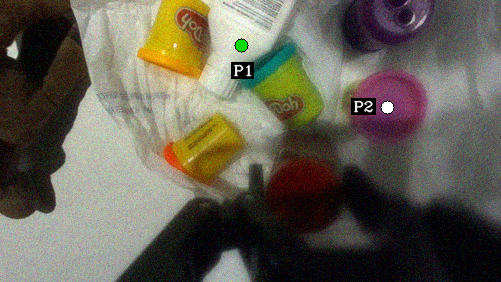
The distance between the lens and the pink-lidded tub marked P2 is 0.204 m.
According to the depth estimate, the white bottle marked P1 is 0.218 m from the camera.
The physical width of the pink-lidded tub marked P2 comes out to 0.053 m.
